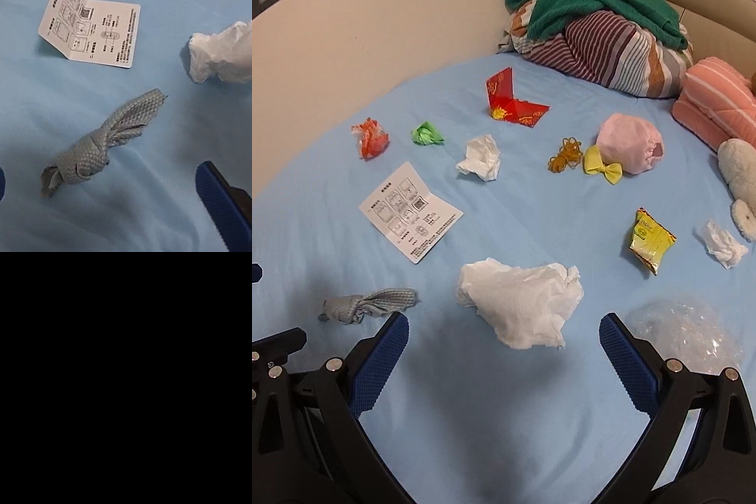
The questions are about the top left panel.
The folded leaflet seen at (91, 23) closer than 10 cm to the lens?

No

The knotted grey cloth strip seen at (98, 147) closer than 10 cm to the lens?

No

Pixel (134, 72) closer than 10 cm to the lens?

No

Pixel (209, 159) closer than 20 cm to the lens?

No

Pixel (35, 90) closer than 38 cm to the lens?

Yes

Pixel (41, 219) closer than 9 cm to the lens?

No

